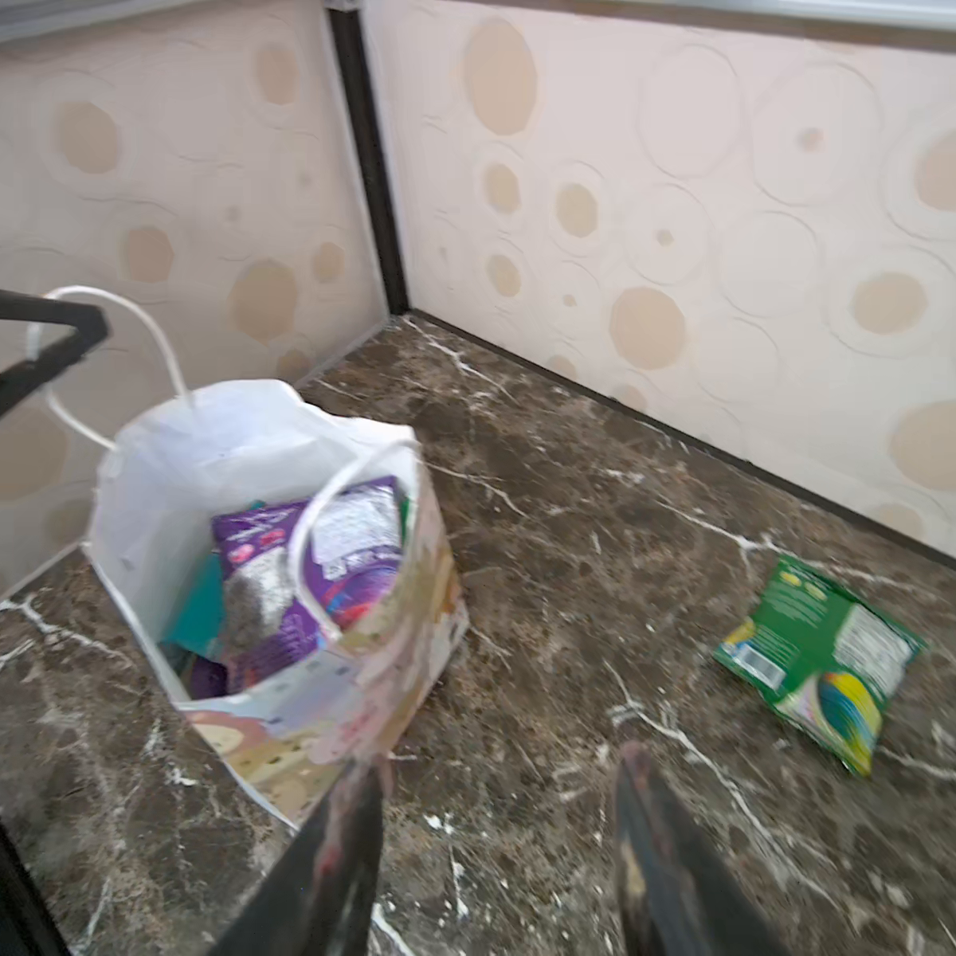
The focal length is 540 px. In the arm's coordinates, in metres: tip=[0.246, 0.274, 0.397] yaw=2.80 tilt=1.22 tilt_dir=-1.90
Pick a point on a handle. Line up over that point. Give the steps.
Handle: at (373, 456)
Going straight down, the gripper lands at: (518, 950)
Gap right in the picture ≈ -0.086 m
Gap up in the picture ≈ 0.223 m
Picture right, in the arm's axes = (cos(yaw), sin(yaw)) = (cos(2.80), sin(2.80)) = (-0.942, 0.335)
Picture up, in the arm's axes = (-sin(yaw), cos(yaw)) = (-0.335, -0.942)
Move = gap right · picture right + gap up · picture up = -0.086 · (-0.942, 0.335) + 0.223 · (-0.335, -0.942) = (0.006, -0.239) m
Goal = tip + move = (0.246, 0.274) + (0.006, -0.239) = (0.252, 0.035) m
Distance to move = √(0.006² + (-0.239)²) = 0.239 m
Lined up before moving (within 0.02 m)? 0.239 ≥ 0.02, so no
